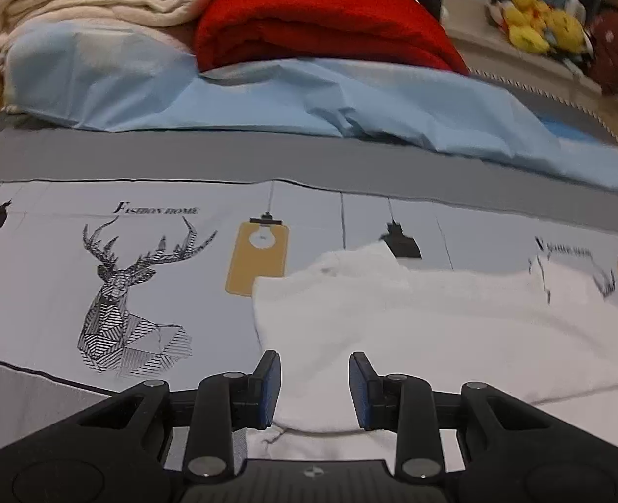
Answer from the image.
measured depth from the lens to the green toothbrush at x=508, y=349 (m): not visible
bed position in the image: x=131, y=174
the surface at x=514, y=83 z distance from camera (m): 1.06
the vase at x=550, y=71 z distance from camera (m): no vase in view
